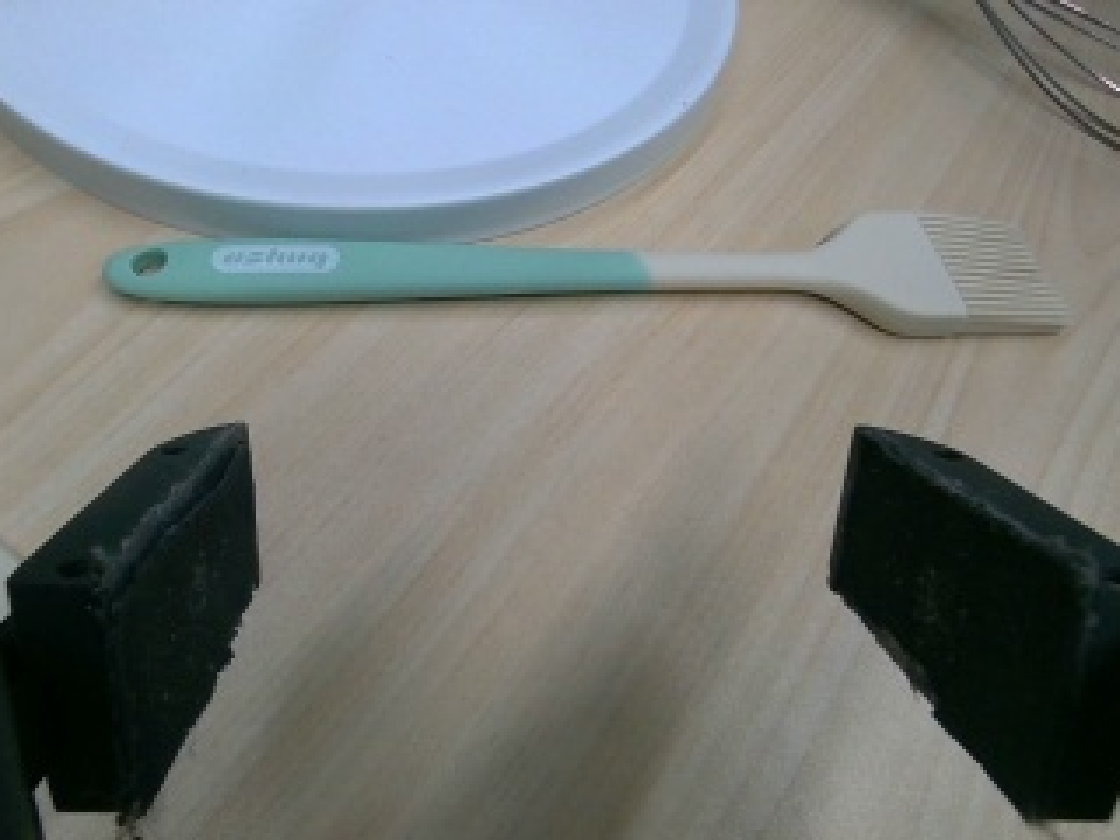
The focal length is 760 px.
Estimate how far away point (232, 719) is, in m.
0.115
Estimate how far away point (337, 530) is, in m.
0.131
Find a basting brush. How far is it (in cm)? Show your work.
Pixel: (579, 267)
Endpoints: (103, 274), (1044, 274)
Apparent span = 1044 - 103 = 941 px
Actual span: about 20.4 cm
Depth = focal length * actual span / apparent span = 760 * 20.4 / 941 = 16.5 cm
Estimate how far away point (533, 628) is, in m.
0.126
